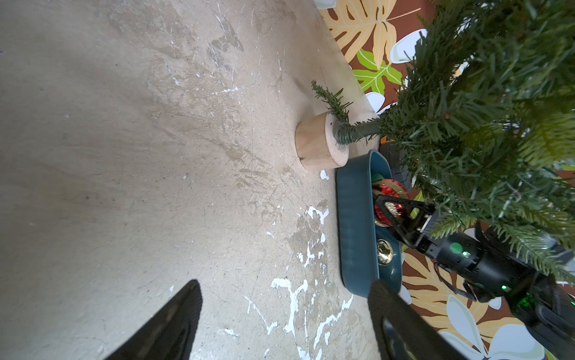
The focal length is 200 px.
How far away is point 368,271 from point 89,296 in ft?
1.011

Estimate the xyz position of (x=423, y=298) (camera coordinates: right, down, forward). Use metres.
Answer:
(0.464, 0.381, 0.680)

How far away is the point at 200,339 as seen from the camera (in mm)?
155

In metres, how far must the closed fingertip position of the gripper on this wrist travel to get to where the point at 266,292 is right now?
0.133

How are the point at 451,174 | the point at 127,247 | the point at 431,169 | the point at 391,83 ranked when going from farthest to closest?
the point at 391,83
the point at 431,169
the point at 451,174
the point at 127,247

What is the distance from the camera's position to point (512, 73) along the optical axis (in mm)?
109

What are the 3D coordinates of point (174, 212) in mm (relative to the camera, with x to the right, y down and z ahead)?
(-84, 25, 151)

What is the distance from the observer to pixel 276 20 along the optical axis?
0.289m

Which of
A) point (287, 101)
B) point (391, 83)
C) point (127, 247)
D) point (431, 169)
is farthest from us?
point (391, 83)

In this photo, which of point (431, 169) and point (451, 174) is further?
point (431, 169)

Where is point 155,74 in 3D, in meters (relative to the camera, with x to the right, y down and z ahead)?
(-0.099, -0.073, 0.152)

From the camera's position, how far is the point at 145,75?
147 mm

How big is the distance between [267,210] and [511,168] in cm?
19.9

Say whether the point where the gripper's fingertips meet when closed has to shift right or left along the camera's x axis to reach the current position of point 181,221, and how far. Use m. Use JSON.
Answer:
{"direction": "left", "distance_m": 0.080}

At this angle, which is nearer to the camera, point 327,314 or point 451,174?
point 451,174

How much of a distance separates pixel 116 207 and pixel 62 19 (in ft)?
0.351

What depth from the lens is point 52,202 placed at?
105 mm

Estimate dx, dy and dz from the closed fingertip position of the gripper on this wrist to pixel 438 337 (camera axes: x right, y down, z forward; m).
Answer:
(0.047, -0.004, -0.033)

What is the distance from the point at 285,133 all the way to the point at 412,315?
0.230 m

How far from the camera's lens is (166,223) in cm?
14.6

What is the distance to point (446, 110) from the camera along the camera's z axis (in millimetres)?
145

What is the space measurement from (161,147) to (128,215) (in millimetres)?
49

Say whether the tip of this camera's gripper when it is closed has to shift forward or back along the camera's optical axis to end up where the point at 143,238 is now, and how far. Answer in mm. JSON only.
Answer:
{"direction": "forward", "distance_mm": 39}

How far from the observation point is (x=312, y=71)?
35.7cm

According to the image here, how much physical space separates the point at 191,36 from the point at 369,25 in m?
0.432

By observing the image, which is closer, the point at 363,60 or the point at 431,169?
the point at 431,169

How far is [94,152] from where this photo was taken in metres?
0.120
